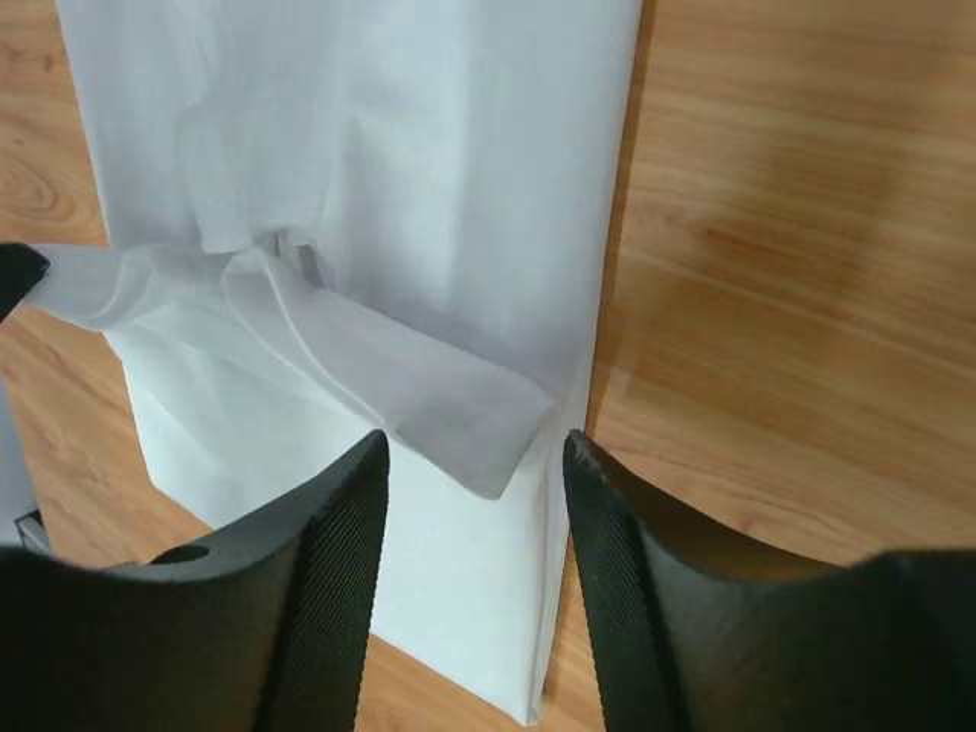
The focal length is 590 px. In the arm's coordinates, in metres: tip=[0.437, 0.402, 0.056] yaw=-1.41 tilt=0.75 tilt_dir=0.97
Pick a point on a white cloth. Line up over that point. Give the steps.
White cloth: pixel (357, 194)
Going straight down, the gripper lands at: (477, 444)
Gap right in the picture ≈ -0.057 m
Gap up in the picture ≈ 0.056 m
Picture right, in the arm's axes = (cos(yaw), sin(yaw)) = (cos(-1.41), sin(-1.41)) = (0.160, -0.987)
Picture up, in the arm's axes = (-sin(yaw), cos(yaw)) = (0.987, 0.160)
Move = gap right * picture right + gap up * picture up = -0.057 * (0.160, -0.987) + 0.056 * (0.987, 0.160) = (0.046, 0.065) m
New position = tip + move = (0.437, 0.402) + (0.046, 0.065) = (0.483, 0.467) m
Distance to move = sqrt(0.046^2 + 0.065^2) = 0.080 m
Lined up before the move (within 0.02 m)? 0.080 >= 0.02, so no
